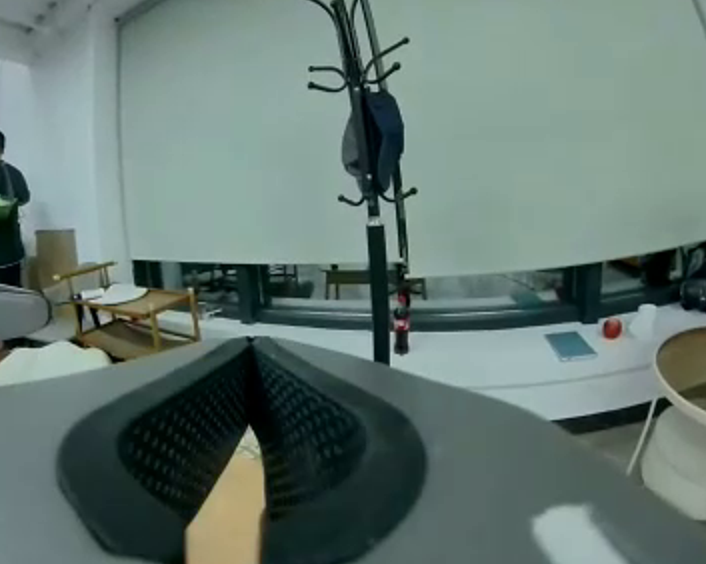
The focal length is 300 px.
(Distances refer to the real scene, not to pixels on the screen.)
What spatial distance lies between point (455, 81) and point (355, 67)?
59.6 centimetres

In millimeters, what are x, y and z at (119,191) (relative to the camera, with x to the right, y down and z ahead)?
(-1465, -502, 1478)

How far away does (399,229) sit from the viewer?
1294mm

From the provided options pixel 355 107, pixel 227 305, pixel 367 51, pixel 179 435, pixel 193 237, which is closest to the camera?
pixel 179 435

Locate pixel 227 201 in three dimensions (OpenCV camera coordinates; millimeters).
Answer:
(-626, -391, 1397)

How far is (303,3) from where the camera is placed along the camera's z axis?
101.0cm

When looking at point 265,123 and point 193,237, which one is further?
point 193,237

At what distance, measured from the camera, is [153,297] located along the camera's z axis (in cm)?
118.4

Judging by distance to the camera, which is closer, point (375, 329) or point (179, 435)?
point (179, 435)

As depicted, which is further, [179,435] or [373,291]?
[373,291]

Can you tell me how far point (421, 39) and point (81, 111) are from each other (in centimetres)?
203.9

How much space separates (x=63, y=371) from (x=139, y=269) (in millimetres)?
938

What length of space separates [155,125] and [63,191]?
0.909m

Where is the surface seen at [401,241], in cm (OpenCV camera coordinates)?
(20.3, -16.5, 130.7)

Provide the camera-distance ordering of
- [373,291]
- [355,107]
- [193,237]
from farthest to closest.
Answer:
[193,237] → [373,291] → [355,107]

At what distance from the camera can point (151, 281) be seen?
1.822m

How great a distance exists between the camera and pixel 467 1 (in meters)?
0.934

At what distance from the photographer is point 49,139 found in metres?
1.288

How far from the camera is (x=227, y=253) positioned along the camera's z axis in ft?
4.884

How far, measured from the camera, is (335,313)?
1650 millimetres

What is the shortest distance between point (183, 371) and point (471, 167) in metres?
1.297

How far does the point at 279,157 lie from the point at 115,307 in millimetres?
999

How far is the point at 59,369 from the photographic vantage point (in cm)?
98.1
